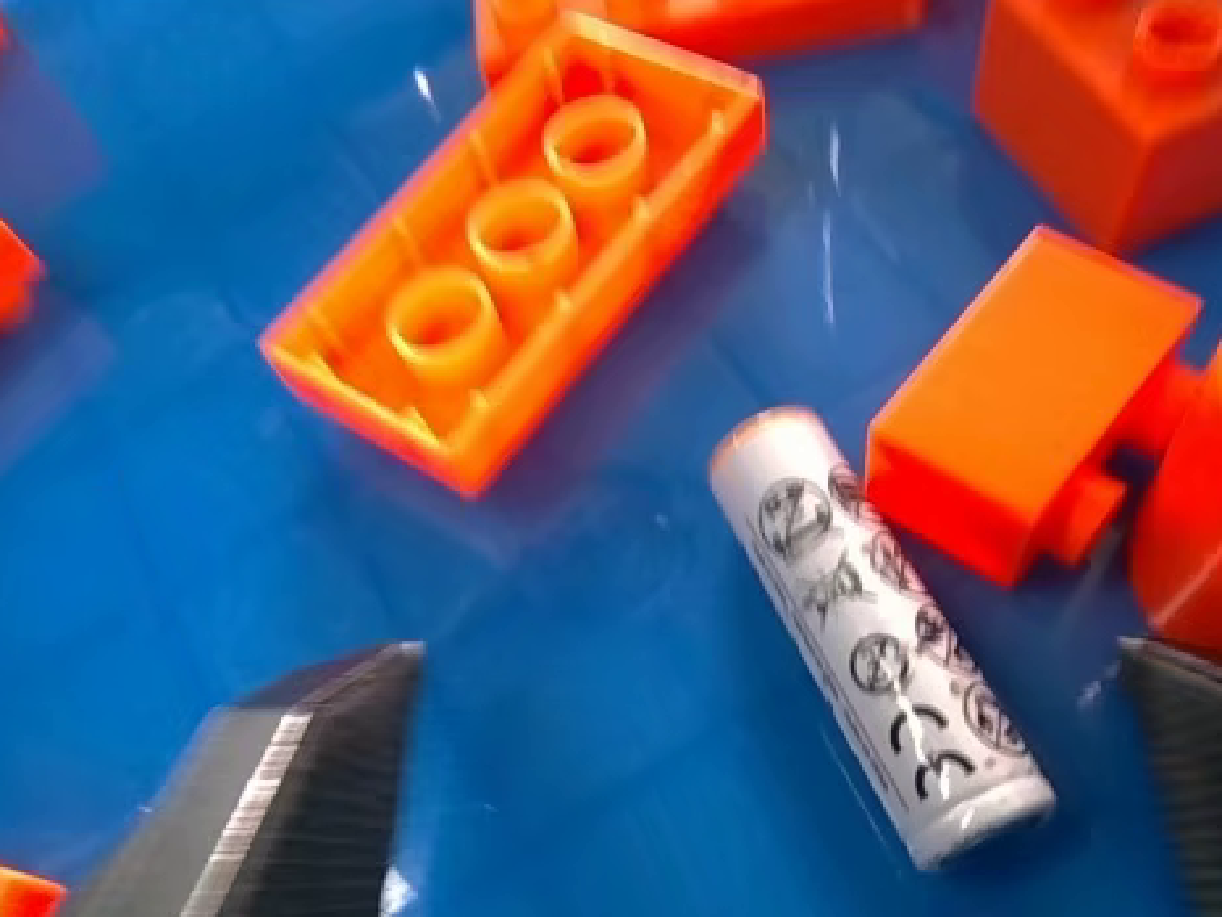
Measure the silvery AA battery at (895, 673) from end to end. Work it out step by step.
True span: about 4.6 cm
Opposite edges: (752, 422), (989, 837)
Apparent span = sqrt((989 - 752)^2 + (837 - 422)^2) = 478 px
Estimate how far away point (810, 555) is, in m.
0.101
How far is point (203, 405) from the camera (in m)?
0.146
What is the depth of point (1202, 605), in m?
0.096
